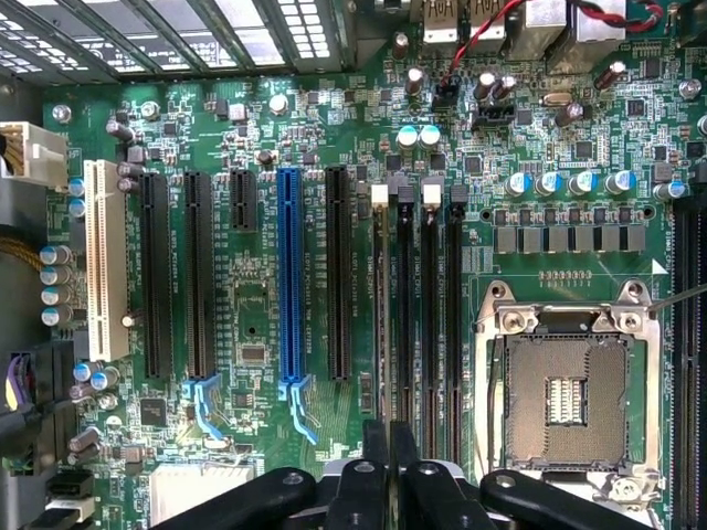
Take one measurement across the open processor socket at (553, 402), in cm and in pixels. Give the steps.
True size ≈ 7.7 cm
Edge pixels: (475, 402), (658, 402)
Size in the image = 658 − 475 = 183 px
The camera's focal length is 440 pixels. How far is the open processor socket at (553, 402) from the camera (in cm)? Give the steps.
Distance = focal length × true size / size in the image = 440 × 7.7 / 183 = 18.5 cm
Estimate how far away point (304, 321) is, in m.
0.193
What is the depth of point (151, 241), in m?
0.187
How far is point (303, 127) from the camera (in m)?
0.190
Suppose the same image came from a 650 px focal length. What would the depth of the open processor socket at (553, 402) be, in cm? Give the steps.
Distance = focal length × true size / size in the image = 650 × 7.7 / 183 = 27.3 cm
